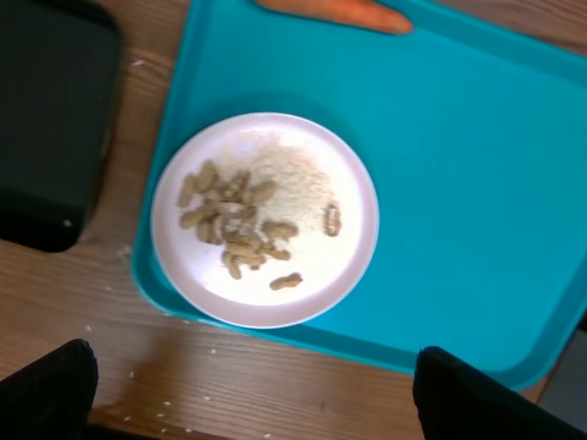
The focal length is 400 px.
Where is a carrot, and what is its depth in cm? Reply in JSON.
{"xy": [395, 23], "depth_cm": 29.2}
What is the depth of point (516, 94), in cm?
32.3
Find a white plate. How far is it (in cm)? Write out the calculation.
Pixel: (240, 301)
Edges: (152, 221), (378, 221)
Span in pixels = 378 - 152 = 226 px
Physical span: about 18.9 cm
Depth = focal length * physical span / span in pixels = 400 * 18.9 / 226 = 33.5 cm
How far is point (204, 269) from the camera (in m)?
0.353
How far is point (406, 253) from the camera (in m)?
0.360
